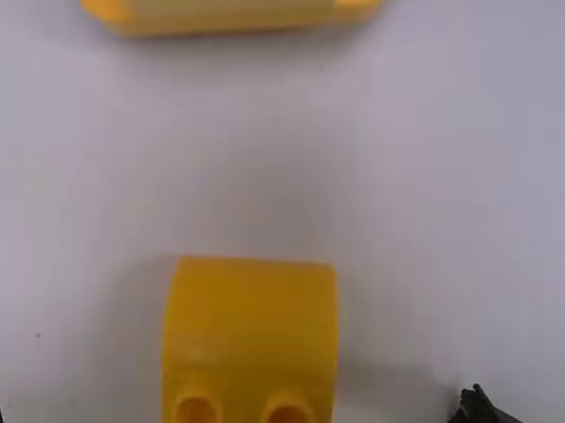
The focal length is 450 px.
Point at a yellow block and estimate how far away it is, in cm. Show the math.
Pixel: (251, 385)
Endpoints: (161, 396), (333, 396)
Size in pixels = 333 − 161 = 172 px
Real size ≈ 3.0 cm
Depth = focal length × real size ÷ size in pixels = 450 × 3.0 ÷ 172 = 7.8 cm
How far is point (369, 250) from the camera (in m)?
0.095
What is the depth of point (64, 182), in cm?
10.0
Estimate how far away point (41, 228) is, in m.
0.102
